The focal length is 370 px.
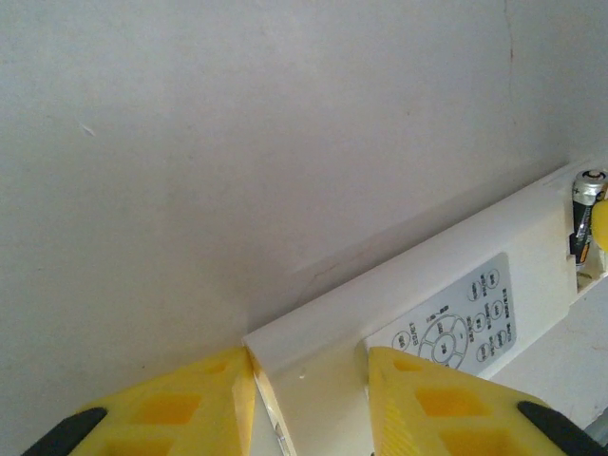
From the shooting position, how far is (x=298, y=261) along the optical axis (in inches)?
3.98

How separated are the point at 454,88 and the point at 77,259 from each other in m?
0.115

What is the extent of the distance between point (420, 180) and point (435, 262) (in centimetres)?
2.7

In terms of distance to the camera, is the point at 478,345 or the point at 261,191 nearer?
the point at 261,191

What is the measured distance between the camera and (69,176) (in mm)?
73

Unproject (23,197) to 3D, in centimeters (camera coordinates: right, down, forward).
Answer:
(-5.3, -0.6, 7.0)

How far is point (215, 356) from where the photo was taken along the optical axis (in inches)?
3.30

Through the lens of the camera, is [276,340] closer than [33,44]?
No

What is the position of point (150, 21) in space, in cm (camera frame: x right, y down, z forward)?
(-3.1, -4.2, 7.6)

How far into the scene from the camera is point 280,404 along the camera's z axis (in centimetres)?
8.5

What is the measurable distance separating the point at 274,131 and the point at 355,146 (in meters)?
0.025

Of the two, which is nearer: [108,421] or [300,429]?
[108,421]

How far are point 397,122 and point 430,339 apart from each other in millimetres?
63

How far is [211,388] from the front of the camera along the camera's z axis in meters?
0.070

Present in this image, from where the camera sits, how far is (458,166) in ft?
0.409

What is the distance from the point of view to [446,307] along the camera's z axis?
0.106 metres

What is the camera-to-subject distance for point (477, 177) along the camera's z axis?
0.427ft

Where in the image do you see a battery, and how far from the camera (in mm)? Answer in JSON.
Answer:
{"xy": [586, 190], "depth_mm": 131}
